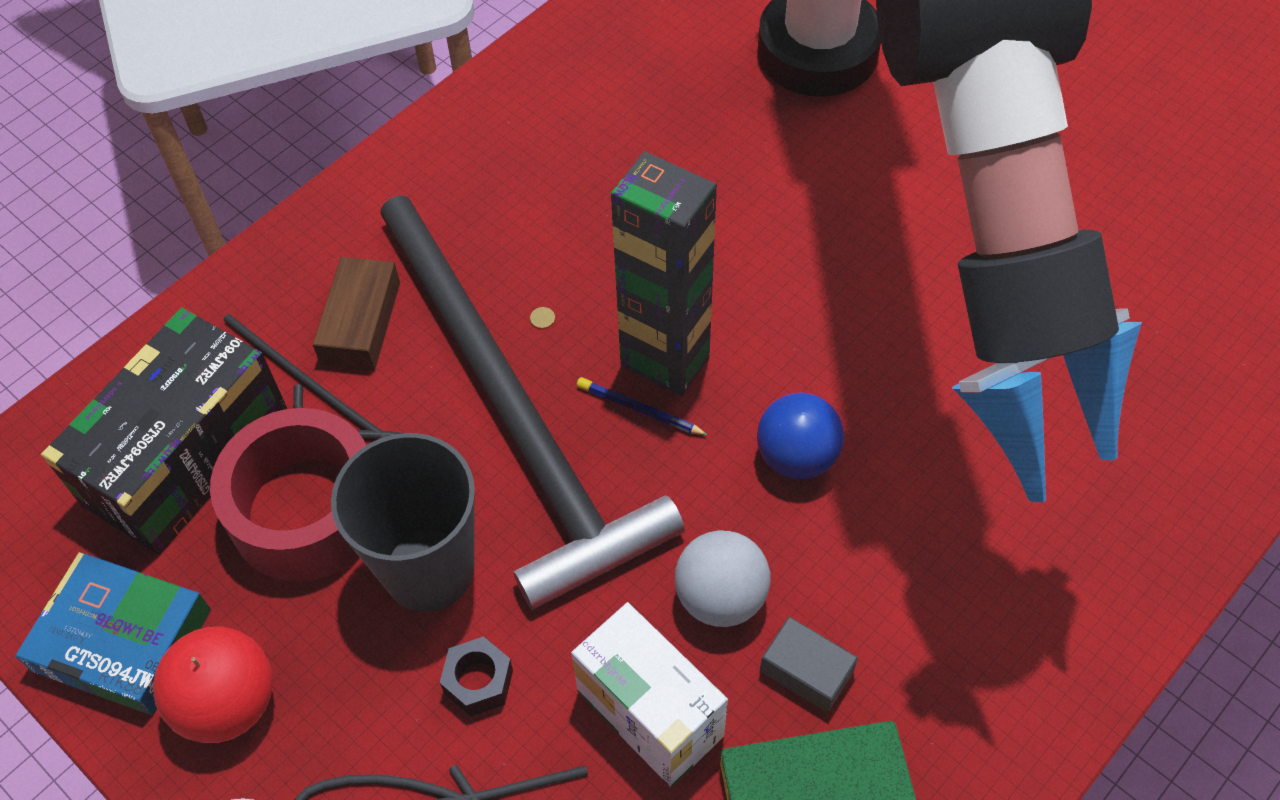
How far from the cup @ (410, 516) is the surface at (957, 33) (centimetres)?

About 46.0 centimeters apart.

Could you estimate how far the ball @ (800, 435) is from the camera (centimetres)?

It's about 89.0 centimeters away.

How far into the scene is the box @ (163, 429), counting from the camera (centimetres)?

Maybe 87.9 centimeters.

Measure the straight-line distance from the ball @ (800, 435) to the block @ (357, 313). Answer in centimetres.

It comes to 32.4 centimeters.

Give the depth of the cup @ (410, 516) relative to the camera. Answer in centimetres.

89.8 centimeters.

